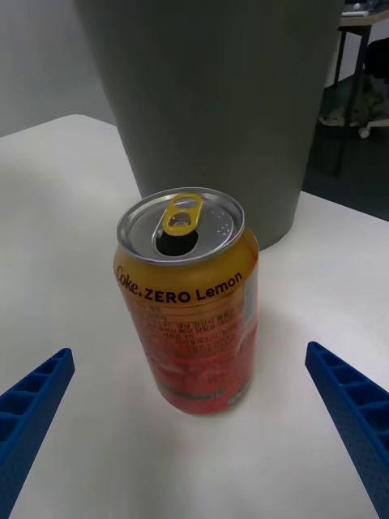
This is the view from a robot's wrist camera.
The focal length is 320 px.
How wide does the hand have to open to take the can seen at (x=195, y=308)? 6.2 cm.
